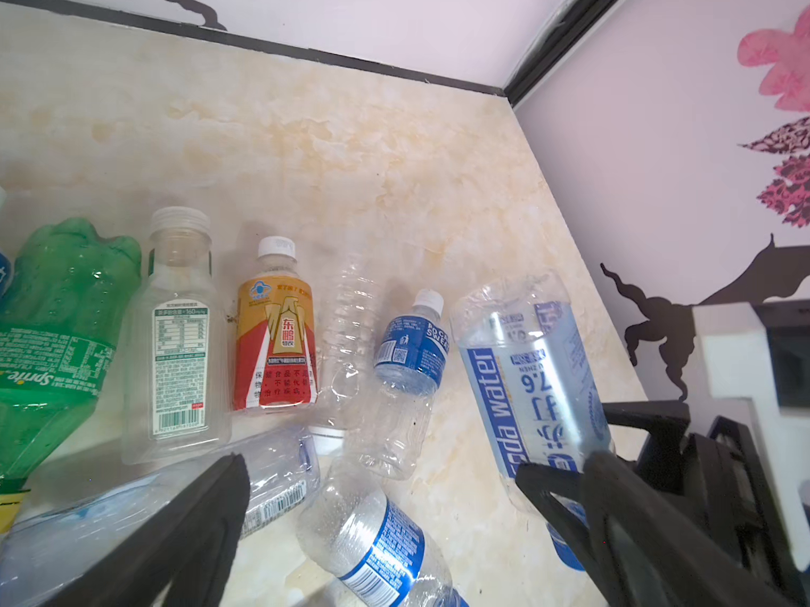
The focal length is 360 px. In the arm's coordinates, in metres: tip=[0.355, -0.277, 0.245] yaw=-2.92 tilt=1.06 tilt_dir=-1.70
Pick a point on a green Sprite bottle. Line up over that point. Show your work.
Green Sprite bottle: at (34, 355)
Going straight down, the gripper lands at: (260, 478)
Gap right in the image ≈ -0.127 m
Gap up in the image ≈ 0.054 m
Image right, in the arm's axes = (cos(yaw), sin(yaw)) = (cos(-2.92), sin(-2.92)) = (-0.976, -0.220)
Image up, in the arm's axes = (-sin(yaw), cos(yaw)) = (0.220, -0.976)
Move = gap right × image right + gap up × image up = -0.127 × (-0.976, -0.220) + 0.054 × (0.220, -0.976) = (0.136, -0.025) m
Target = tip + move = (0.355, -0.277) + (0.136, -0.025) = (0.491, -0.302) m
Length of the move = √(0.136² + (-0.025)²) = 0.138 m
Already lined up (within 0.02 m)? 0.138 ≥ 0.02, so no
